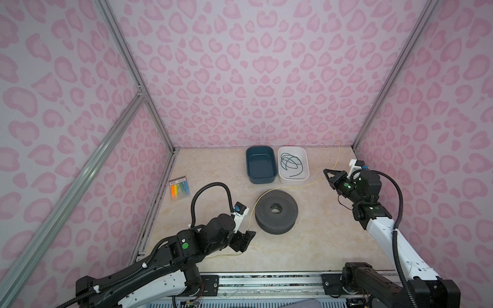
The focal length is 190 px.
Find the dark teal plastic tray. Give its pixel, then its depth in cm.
(262, 160), 117.1 cm
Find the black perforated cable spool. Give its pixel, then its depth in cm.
(278, 218), 86.0 cm
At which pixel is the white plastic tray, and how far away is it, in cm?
(293, 166), 112.4 cm
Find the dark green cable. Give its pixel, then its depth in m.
(301, 162), 1.152 m
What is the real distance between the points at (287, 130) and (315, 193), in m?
0.411
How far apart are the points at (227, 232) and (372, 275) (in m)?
0.460
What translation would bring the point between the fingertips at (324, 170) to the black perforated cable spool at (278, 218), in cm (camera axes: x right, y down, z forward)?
-18.2, 21.8, 6.1
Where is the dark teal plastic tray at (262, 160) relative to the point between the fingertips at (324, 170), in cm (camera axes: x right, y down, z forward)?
-24.5, -4.9, 37.1
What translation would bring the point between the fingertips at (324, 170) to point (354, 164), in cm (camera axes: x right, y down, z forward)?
8.6, -2.5, -7.2
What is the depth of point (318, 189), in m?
1.037
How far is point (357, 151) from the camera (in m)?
1.265
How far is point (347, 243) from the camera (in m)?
0.861
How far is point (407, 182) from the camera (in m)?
0.867
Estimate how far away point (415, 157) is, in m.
0.824
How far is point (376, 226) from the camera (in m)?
0.536
